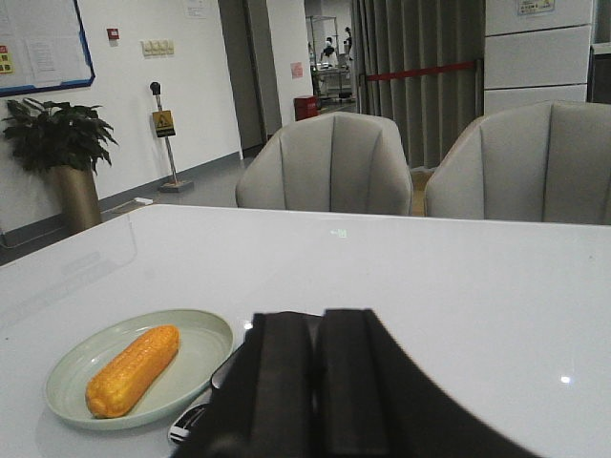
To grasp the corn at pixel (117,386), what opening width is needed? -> around 4.5 cm
